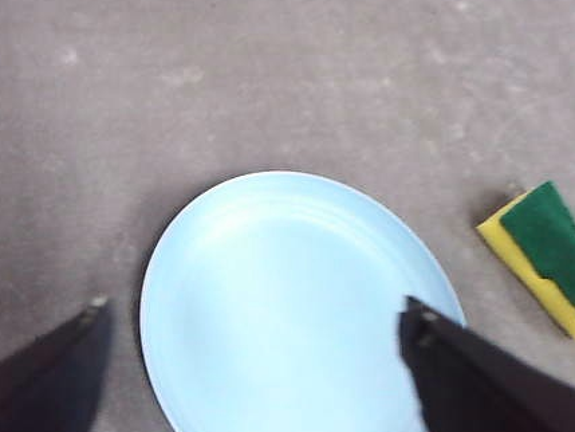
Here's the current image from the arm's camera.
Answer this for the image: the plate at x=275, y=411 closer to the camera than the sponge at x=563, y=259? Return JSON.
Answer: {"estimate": true}
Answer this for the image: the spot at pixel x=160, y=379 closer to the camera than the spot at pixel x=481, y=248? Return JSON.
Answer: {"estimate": true}
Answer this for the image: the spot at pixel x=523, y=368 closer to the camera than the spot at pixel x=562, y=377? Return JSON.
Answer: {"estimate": true}
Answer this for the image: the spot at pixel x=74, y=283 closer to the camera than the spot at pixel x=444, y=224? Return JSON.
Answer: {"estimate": true}
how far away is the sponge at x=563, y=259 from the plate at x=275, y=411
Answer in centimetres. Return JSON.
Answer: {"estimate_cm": 23.0}
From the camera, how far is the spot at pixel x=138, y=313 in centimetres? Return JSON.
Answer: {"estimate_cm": 34.5}
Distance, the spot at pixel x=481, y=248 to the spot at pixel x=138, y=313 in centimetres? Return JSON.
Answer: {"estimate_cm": 25.9}
